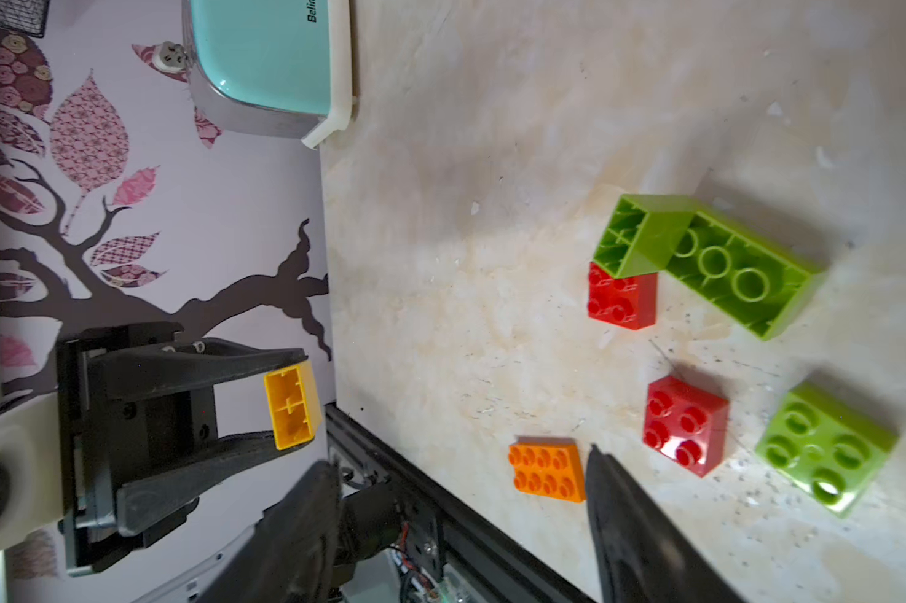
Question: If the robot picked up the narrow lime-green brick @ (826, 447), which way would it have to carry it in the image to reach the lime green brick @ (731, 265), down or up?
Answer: up

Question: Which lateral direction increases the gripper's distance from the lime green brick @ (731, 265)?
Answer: left

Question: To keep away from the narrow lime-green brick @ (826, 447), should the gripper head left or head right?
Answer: left

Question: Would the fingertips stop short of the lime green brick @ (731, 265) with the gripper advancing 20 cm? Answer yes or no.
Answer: no

